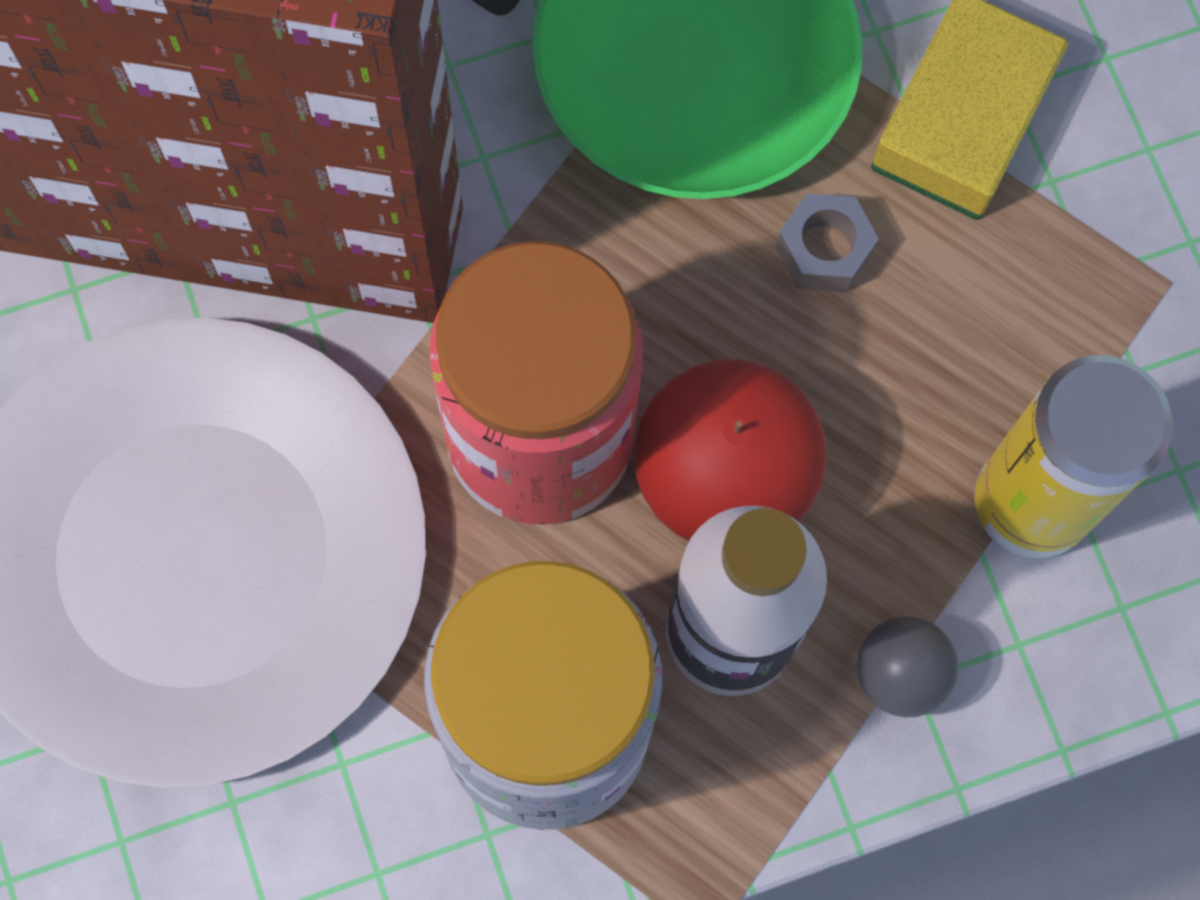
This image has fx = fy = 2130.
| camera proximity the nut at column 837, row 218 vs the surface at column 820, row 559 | the surface at column 820, row 559 |
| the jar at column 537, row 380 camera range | 80.2 centimetres |
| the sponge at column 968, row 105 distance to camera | 95.8 centimetres |
